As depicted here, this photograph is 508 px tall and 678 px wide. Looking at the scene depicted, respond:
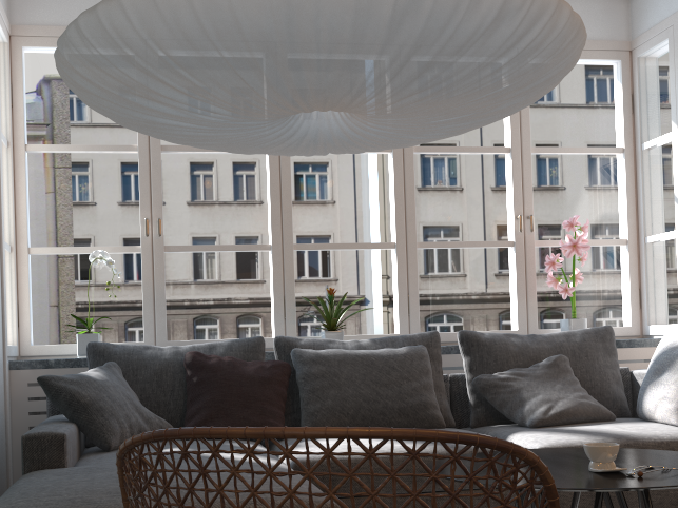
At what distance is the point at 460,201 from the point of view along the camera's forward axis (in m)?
55.3

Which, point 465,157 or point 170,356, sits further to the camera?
point 465,157

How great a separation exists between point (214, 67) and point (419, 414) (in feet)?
7.65

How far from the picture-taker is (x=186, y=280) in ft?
197

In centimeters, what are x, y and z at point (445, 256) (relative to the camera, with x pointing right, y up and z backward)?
(625, -19, -5521)

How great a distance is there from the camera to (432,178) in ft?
183

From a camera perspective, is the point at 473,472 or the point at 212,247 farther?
the point at 212,247

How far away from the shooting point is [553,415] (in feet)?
13.3

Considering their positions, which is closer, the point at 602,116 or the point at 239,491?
the point at 239,491

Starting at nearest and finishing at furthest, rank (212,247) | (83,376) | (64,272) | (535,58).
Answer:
(535,58), (83,376), (212,247), (64,272)

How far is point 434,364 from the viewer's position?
4476mm

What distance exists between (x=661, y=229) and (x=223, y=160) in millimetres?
35520

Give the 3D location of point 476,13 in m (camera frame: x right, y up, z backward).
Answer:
(0.31, 0.54, -2.15)

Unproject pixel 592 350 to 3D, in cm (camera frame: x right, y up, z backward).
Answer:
(125, -48, -462)

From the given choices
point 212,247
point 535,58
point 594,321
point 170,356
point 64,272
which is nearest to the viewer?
point 535,58

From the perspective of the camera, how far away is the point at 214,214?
198 ft

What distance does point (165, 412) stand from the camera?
4.07m

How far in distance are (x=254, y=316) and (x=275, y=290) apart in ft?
180

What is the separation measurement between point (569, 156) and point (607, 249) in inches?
225

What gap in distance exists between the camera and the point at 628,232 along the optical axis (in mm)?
5441

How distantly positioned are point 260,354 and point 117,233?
58270 mm

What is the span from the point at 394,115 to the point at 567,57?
472 mm

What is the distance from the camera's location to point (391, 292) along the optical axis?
2193 inches
